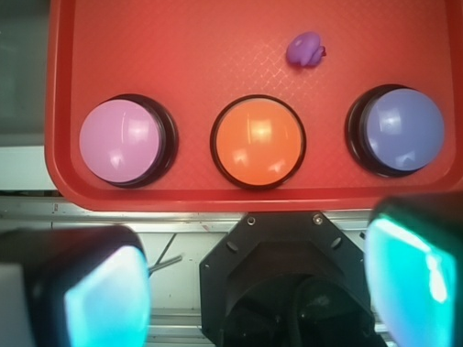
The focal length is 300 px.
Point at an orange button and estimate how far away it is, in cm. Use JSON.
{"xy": [257, 141], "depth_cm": 25.0}
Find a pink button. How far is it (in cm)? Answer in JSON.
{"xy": [120, 141], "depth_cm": 24.8}
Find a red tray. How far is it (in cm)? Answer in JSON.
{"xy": [166, 22], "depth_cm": 29.5}
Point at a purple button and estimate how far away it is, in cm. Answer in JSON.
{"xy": [402, 129], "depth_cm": 25.4}
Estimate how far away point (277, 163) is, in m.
0.252
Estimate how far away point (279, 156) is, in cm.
25.2
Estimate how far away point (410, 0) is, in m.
0.301
